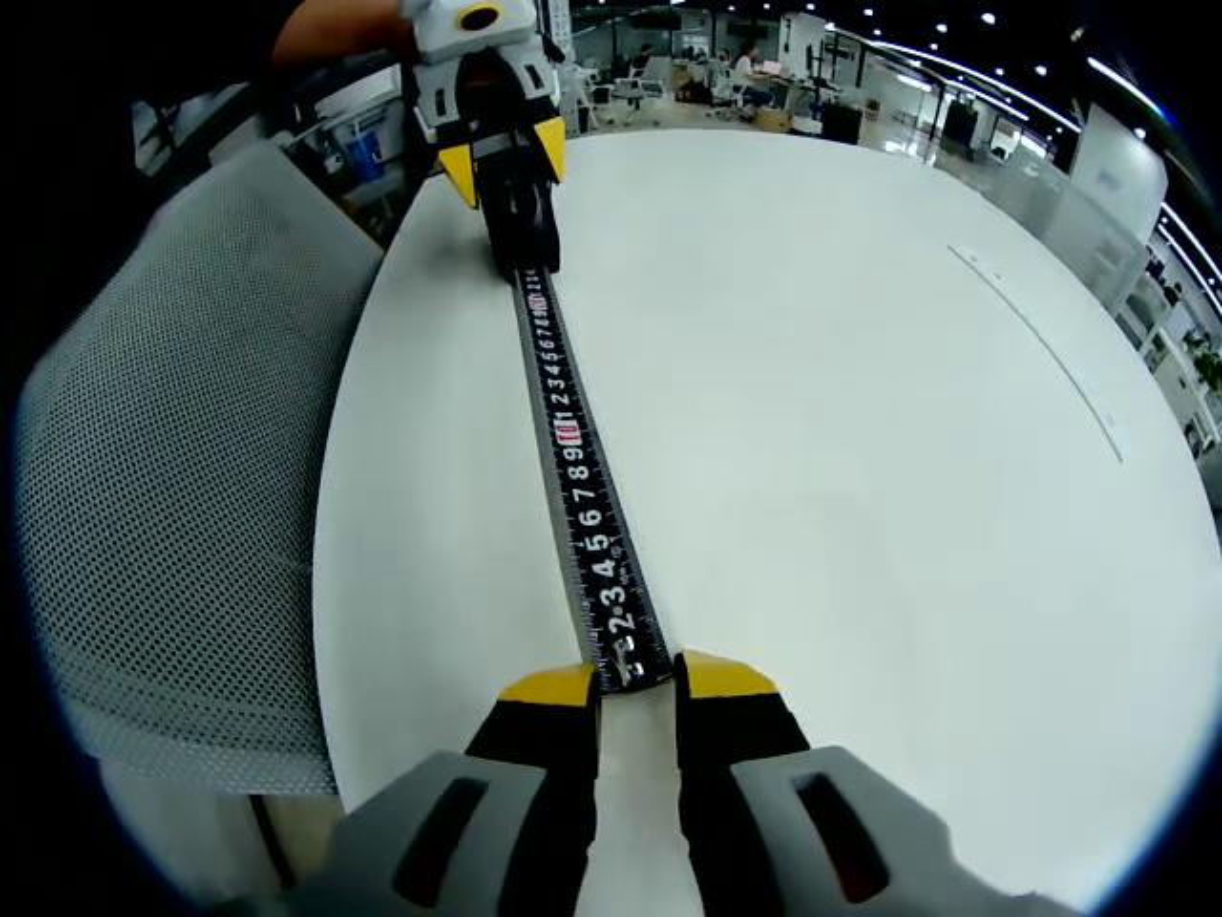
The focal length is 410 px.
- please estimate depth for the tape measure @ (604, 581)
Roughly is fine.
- 5in
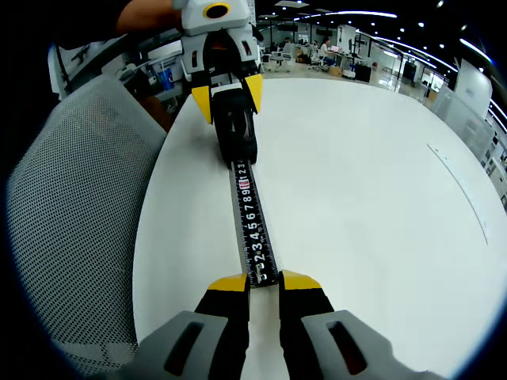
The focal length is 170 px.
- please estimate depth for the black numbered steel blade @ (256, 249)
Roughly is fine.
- 5in
